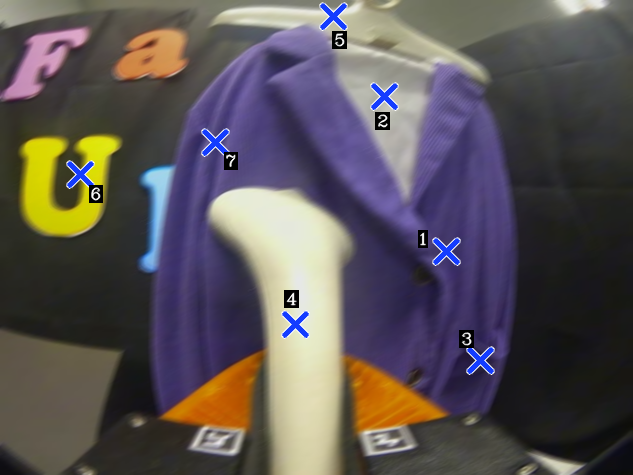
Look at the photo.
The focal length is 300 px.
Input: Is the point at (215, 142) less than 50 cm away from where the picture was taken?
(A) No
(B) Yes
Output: B
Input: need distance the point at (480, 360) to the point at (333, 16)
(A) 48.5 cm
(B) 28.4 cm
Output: A
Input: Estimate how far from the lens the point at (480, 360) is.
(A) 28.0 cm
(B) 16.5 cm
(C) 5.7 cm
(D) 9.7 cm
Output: A
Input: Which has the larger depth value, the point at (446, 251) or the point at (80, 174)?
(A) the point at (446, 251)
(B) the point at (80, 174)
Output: B
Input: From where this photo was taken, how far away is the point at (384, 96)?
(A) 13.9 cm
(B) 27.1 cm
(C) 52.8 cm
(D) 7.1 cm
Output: B
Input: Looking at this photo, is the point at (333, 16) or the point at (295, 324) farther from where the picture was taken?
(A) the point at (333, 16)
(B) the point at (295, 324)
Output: A
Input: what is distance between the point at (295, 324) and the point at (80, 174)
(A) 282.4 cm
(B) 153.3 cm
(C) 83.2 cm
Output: C
